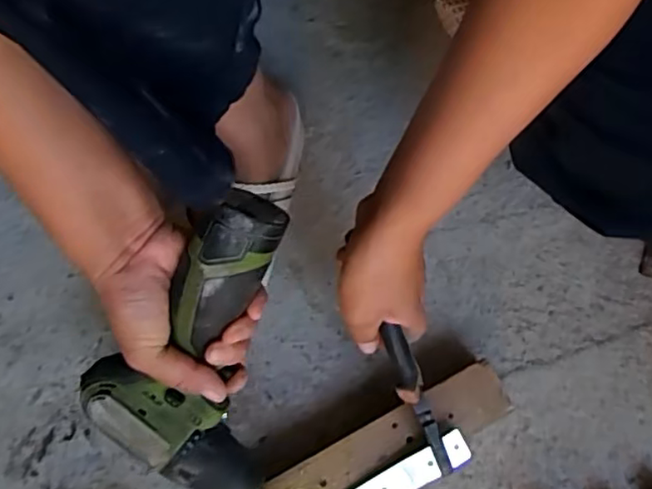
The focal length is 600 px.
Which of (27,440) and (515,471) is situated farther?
(27,440)

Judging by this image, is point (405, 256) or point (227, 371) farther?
point (227, 371)

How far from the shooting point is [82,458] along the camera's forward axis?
549 millimetres

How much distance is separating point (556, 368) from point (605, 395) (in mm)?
47

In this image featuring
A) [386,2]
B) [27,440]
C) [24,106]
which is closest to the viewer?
[24,106]

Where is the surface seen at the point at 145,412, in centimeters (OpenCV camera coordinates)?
(-11.4, 11.0, 44.2)

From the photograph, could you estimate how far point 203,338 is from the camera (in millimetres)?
430

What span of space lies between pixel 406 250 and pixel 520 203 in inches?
9.11

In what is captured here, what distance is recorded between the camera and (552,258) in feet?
1.81

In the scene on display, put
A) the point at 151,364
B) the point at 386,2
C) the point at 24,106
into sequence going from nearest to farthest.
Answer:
the point at 24,106 → the point at 151,364 → the point at 386,2

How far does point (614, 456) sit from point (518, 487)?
8.6cm

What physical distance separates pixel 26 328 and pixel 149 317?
0.23 meters

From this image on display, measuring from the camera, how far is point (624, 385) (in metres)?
0.51

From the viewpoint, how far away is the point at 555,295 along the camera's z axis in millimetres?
540

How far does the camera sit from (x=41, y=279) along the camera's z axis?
59.9 centimetres

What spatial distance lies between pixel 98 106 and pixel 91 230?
13.6 centimetres

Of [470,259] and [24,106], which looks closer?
[24,106]

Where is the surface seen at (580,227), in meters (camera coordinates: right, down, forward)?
(0.250, -0.016, 0.560)

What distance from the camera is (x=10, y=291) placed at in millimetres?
599

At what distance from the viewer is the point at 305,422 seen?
53.7 centimetres

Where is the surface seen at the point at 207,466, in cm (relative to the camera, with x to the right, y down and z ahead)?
(-7.5, 14.8, 44.5)

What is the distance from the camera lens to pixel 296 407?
542 mm

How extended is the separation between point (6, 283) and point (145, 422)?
24.4 cm
